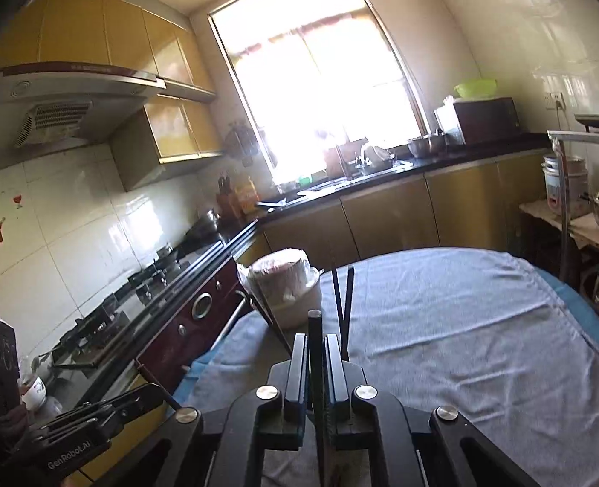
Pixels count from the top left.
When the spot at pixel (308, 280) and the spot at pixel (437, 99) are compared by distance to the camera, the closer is the spot at pixel (308, 280).
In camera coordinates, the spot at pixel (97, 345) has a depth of 19.4 inches.
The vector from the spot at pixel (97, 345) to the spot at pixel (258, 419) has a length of 27.6 inches.
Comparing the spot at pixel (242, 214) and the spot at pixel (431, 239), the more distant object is the spot at pixel (242, 214).
